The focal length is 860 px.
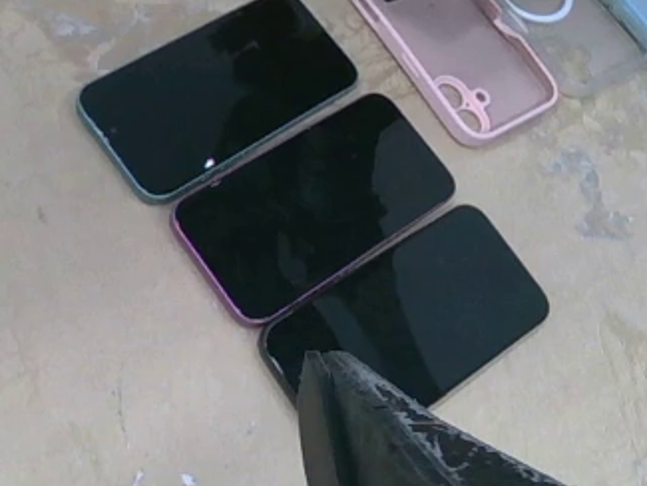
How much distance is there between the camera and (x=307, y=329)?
0.40 metres

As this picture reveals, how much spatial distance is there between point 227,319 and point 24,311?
0.304 ft

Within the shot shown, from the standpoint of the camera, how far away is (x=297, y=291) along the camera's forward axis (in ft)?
1.32

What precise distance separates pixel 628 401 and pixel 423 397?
113 millimetres

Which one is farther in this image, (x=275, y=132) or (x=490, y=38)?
(x=490, y=38)

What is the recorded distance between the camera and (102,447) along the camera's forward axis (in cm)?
35.3

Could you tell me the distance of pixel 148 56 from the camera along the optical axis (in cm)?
42.4

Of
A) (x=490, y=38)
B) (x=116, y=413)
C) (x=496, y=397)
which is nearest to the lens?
(x=116, y=413)

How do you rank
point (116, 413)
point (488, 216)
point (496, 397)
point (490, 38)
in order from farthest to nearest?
point (490, 38) → point (488, 216) → point (496, 397) → point (116, 413)

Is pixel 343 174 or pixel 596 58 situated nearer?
pixel 343 174

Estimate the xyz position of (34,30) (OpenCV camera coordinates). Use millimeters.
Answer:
(-147, -108, 417)

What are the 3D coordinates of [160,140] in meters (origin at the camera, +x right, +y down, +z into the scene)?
(-0.080, -0.050, 0.408)

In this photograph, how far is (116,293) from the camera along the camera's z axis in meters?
0.38

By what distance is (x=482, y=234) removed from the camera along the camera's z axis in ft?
1.49

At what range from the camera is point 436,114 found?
48.5 cm

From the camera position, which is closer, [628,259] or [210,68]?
[210,68]

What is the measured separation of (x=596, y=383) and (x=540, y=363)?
0.03 m

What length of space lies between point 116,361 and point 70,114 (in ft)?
0.41

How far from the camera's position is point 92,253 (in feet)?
1.26

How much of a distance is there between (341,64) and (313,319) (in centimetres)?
14.6

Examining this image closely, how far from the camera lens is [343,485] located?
129 mm

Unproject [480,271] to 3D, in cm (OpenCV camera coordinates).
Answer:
(7.5, 1.4, 44.6)

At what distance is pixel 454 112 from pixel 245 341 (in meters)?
0.17
